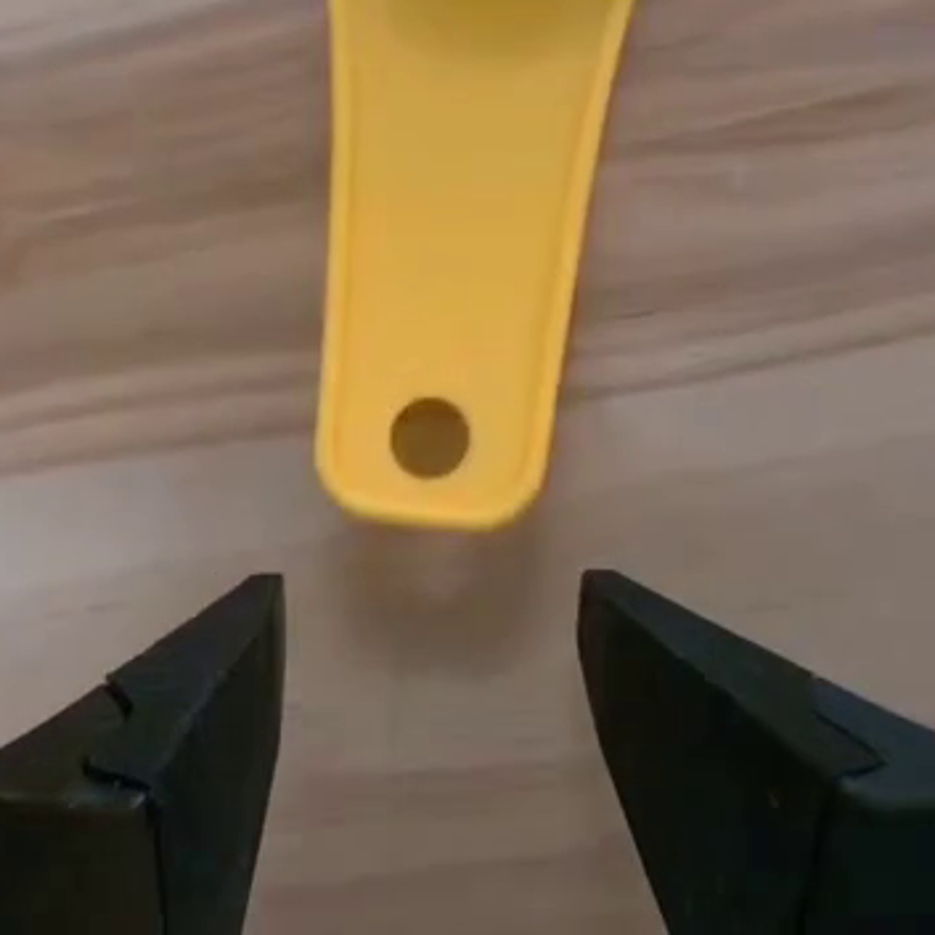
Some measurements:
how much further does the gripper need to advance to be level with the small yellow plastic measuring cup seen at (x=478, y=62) 2.8 centimetres
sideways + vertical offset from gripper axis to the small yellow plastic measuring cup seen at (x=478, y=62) right by 0.5 centimetres / up by 6.5 centimetres
